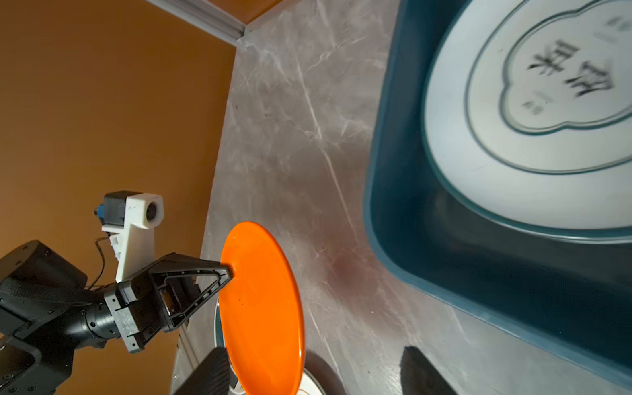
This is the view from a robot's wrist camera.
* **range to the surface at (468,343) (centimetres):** 20.6
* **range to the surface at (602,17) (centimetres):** 15.4
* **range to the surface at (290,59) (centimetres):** 46.1
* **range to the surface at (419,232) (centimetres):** 22.4
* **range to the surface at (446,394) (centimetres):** 6.8
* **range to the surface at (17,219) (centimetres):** 50.9
